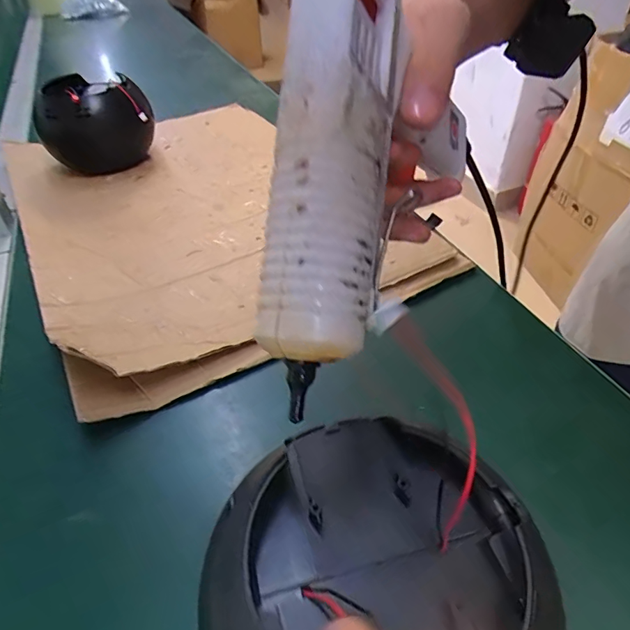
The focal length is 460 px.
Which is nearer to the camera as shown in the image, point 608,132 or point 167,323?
point 167,323

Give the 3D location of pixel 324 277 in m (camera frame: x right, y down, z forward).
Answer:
(0.003, -0.012, 0.145)

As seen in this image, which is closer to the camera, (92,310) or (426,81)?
(426,81)

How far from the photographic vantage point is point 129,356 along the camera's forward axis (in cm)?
32.5

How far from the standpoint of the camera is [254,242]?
44.7 centimetres

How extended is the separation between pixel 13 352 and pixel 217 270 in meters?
0.172

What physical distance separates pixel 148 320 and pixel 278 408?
12.9 cm

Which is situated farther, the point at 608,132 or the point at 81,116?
the point at 608,132

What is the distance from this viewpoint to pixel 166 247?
43.7 cm

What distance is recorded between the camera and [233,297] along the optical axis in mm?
386

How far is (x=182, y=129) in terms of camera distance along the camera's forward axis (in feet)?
2.121

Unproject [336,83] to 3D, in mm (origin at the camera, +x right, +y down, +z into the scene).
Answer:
(7, -76, 153)

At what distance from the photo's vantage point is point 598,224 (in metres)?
1.236

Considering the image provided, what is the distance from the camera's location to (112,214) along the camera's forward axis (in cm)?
48.7

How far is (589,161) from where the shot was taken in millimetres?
1195

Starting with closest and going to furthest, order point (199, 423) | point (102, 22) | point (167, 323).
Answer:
point (199, 423) → point (167, 323) → point (102, 22)

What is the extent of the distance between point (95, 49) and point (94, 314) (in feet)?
4.892

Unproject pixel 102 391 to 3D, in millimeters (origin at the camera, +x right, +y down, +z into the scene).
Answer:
(-143, 51, 310)

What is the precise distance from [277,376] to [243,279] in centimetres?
10.9

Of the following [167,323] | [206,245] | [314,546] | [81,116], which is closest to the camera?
[314,546]

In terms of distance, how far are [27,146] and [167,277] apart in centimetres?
36.1

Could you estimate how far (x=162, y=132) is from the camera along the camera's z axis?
62.0cm

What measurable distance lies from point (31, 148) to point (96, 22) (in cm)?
95.9
